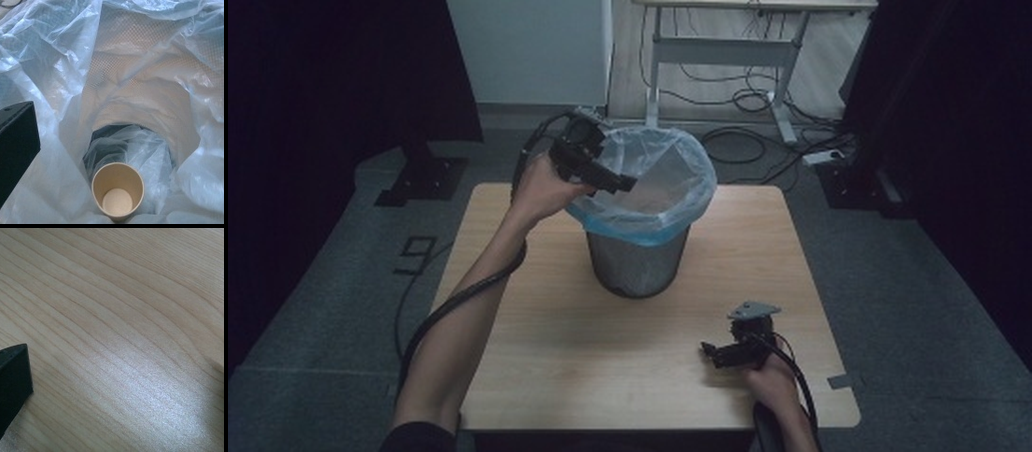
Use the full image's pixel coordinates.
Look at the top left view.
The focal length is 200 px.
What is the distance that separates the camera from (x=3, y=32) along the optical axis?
0.165 metres

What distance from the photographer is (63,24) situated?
7.85 inches

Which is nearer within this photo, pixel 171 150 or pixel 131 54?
pixel 131 54

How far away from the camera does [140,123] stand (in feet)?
1.255

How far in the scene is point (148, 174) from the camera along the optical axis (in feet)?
1.156

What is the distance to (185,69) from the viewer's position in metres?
0.217

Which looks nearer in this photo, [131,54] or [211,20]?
[211,20]

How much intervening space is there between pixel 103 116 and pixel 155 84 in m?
0.130

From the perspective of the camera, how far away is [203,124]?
0.209 m

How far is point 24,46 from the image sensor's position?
0.180 m

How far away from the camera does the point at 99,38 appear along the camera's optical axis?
0.747ft

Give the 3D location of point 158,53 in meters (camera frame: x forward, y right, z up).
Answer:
(0.226, 0.052, 0.066)

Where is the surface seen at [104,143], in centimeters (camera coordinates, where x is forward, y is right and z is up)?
(38.8, -1.3, -6.0)

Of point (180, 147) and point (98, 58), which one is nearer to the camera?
point (98, 58)

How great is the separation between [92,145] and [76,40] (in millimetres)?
226

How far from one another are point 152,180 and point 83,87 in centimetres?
21.9

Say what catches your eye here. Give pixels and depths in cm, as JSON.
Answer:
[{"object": "liner", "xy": [170, 88], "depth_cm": 25.4}]

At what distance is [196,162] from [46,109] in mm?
155
